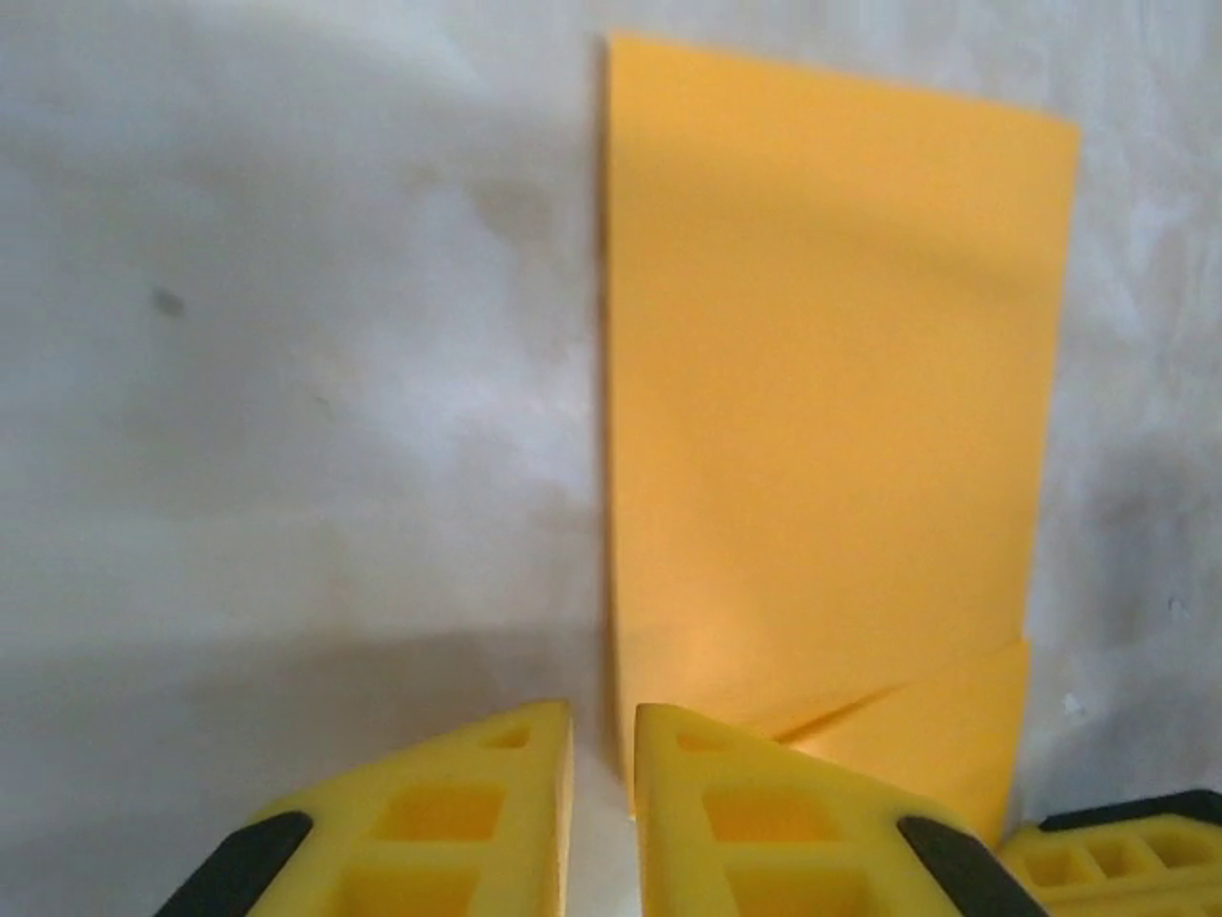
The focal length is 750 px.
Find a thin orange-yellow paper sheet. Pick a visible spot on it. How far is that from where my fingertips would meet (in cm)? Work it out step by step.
Where the fingertips would meet: pixel (604, 739), depth ≈ 9.4 cm
Thin orange-yellow paper sheet: pixel (837, 247), depth ≈ 11.0 cm
Forward = object depth − fingertip depth = 11.0 − 9.4 = 1.6 cm
Right of the fingertips ≈ 3.4 cm
Down from the fingertips ≈ -6.6 cm
Distance = √(forward² + right² + down²) = √(1.6² + 3.4² + (-6.6)²) = 7.6 cm
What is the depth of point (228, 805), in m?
0.077
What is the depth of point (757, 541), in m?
0.111
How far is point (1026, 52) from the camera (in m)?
0.128
